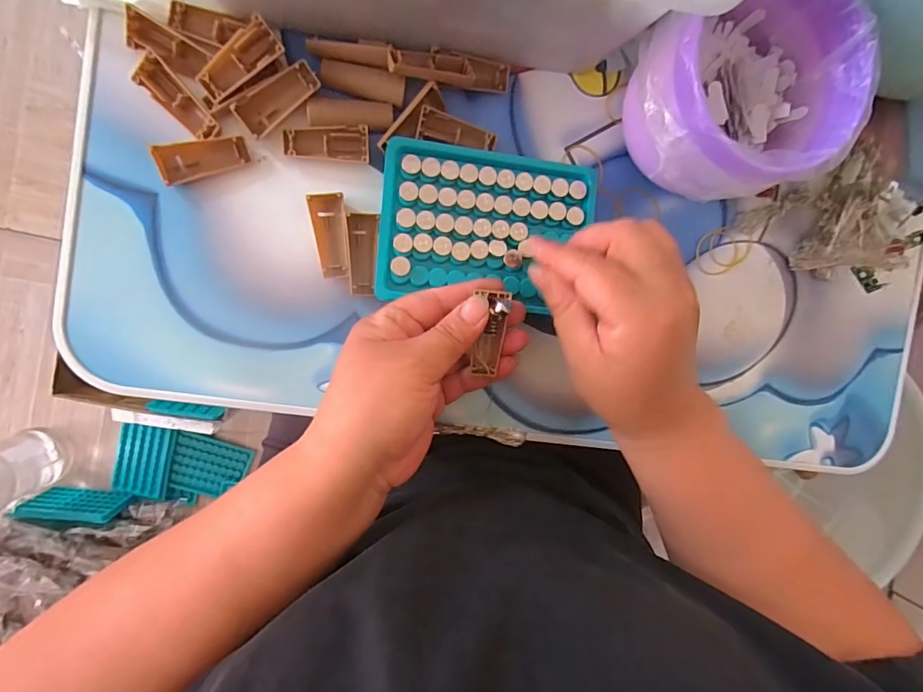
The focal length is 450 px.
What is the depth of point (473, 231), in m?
0.27
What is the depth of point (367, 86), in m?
0.26
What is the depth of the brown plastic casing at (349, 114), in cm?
26.8
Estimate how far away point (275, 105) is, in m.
0.25
